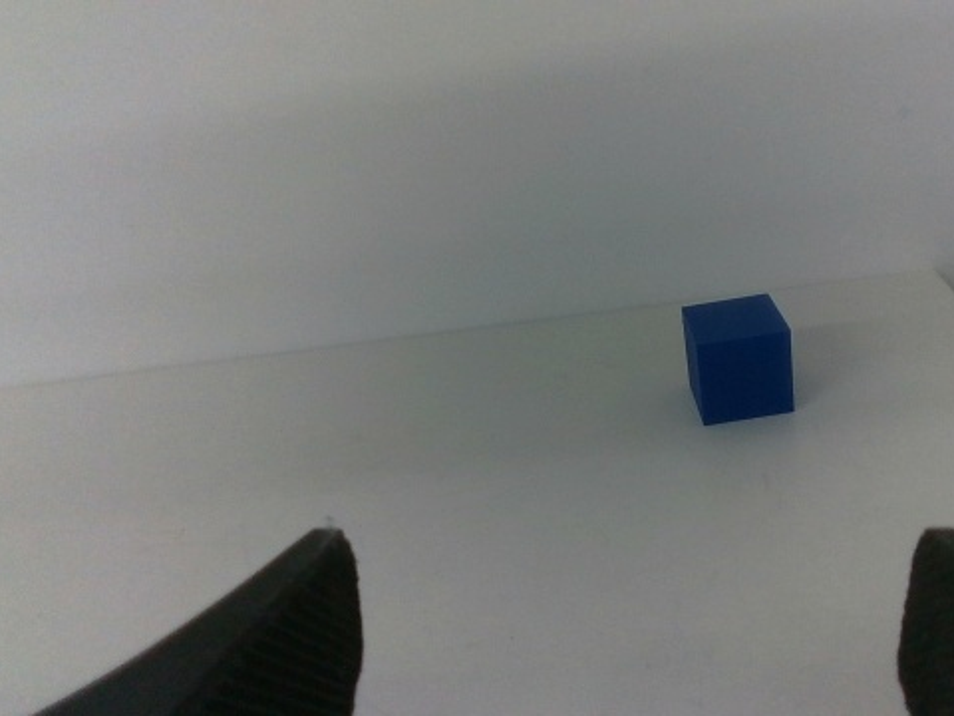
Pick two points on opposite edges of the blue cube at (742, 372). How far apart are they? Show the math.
Physical size ~ 6.4 cm
Edge pixels: (731, 301), (749, 417)
Size in the image = sqrt((749 - 731)**2 + (417 - 301)**2) = 117 px
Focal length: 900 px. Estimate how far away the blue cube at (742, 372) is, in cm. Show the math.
Depth = focal length * physical size / size in the image = 900 * 6.4 / 117 = 49.2 cm
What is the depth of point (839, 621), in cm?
36.1
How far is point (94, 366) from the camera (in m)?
0.68
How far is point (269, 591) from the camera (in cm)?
9.6
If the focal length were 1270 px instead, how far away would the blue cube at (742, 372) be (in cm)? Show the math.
Depth = focal length * physical size / size in the image = 1270 * 6.4 / 117 = 69.5 cm
